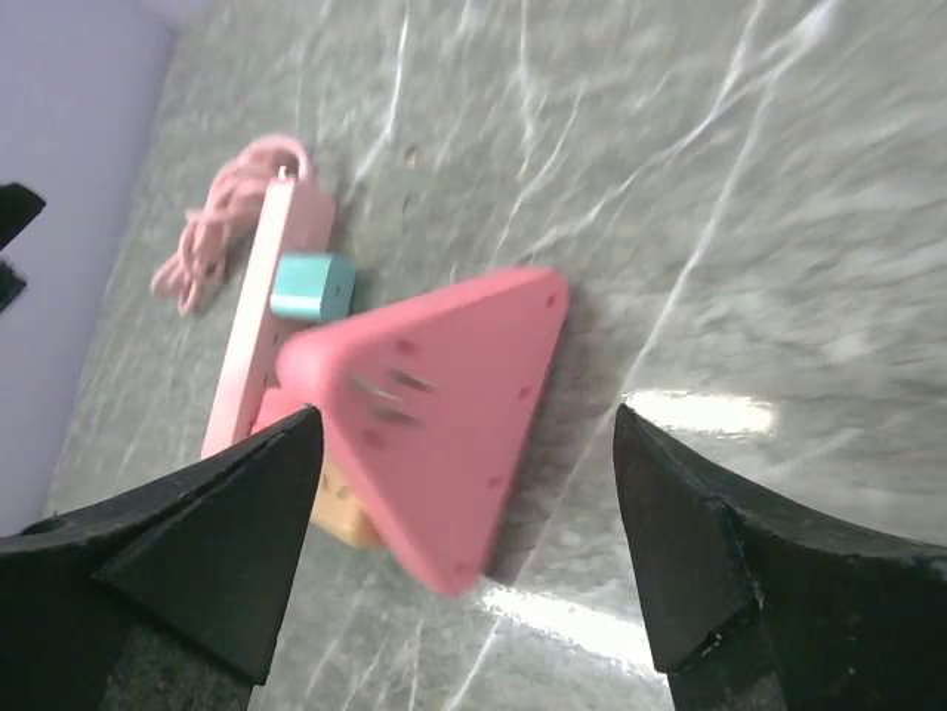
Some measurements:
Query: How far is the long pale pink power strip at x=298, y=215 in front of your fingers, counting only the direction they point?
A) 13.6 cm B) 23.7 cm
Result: B
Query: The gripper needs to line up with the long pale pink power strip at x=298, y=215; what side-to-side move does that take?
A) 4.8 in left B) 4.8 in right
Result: A
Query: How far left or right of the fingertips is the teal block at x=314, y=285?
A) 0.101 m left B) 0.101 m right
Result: A
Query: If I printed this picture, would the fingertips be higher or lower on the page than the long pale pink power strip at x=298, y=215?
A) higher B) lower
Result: B
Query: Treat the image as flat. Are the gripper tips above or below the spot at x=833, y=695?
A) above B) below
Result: A
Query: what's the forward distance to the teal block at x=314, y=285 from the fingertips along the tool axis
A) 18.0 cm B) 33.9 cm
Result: A
